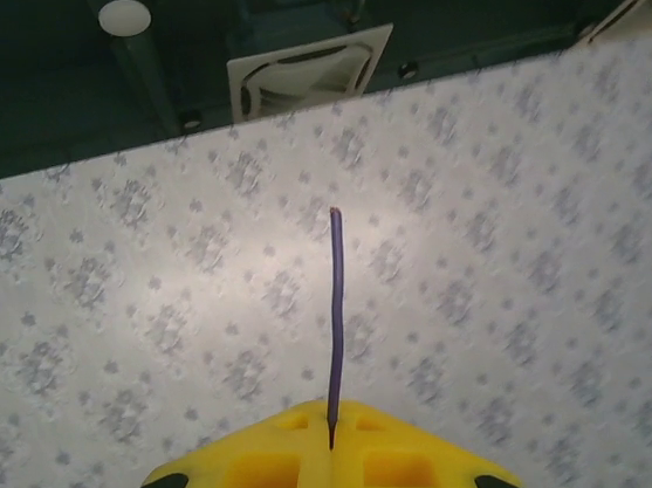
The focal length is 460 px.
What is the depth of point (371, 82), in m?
2.496
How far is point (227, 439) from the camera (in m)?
0.074
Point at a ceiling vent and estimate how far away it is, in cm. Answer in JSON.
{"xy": [293, 78], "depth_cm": 241.2}
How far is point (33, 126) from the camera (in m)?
2.017
